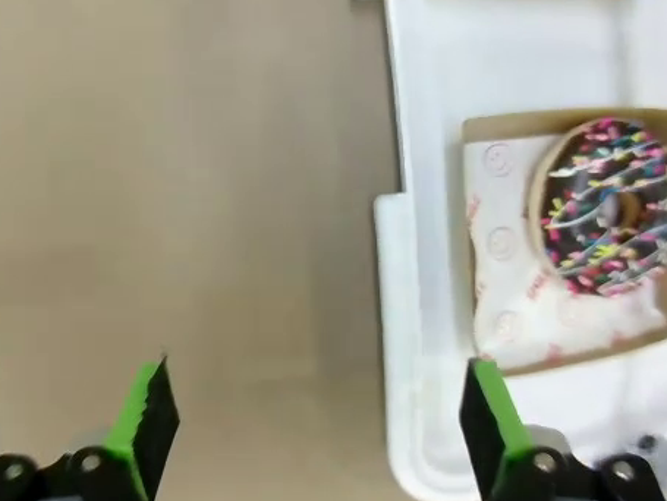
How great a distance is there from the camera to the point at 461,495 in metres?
0.28

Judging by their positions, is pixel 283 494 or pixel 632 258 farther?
pixel 283 494

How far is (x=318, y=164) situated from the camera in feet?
0.88

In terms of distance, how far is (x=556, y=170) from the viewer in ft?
0.80

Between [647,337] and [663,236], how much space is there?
64mm

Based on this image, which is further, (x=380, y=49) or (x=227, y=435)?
(x=227, y=435)

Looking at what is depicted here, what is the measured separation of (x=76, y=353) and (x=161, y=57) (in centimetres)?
17.1

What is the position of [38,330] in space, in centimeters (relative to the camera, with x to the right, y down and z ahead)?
(-16.8, 4.8, 27.0)

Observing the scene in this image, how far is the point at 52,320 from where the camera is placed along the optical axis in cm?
26.9

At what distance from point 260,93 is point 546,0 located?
170 millimetres

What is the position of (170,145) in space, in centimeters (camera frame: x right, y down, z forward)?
(-8.4, -5.4, 26.1)

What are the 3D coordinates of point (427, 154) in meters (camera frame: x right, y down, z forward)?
(0.046, -0.046, 0.253)

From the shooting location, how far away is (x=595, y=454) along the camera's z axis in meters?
0.28

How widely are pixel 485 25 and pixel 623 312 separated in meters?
0.19

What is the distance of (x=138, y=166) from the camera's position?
0.26 metres

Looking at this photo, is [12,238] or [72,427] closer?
[12,238]

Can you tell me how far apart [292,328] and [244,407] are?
0.05m

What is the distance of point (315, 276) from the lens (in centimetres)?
27.7

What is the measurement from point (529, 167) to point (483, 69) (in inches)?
2.28

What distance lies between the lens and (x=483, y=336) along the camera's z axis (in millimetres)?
275

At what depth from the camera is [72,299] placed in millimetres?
268
